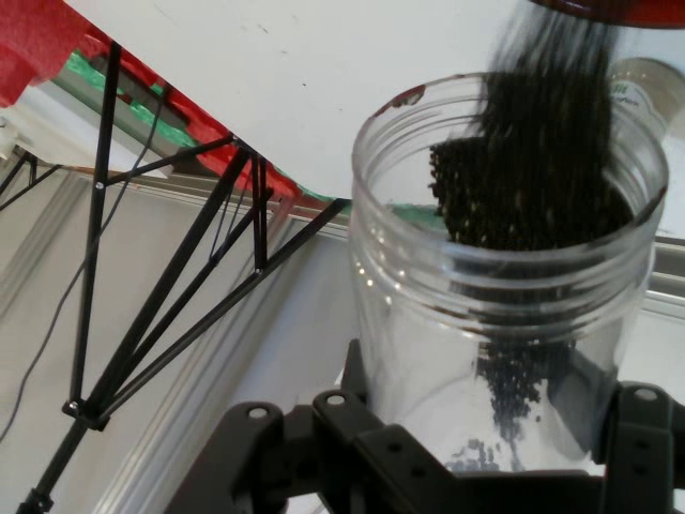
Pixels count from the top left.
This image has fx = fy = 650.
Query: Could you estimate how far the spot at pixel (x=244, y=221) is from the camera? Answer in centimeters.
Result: 113.9 centimeters
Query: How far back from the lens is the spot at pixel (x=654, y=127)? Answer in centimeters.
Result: 30.1 centimeters
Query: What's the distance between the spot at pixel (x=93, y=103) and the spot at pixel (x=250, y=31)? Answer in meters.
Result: 0.862 meters
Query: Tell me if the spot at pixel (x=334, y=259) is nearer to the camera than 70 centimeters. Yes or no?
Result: no
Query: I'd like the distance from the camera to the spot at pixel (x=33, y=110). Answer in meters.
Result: 1.513 meters
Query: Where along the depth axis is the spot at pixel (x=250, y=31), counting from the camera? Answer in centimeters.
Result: 50.0 centimeters
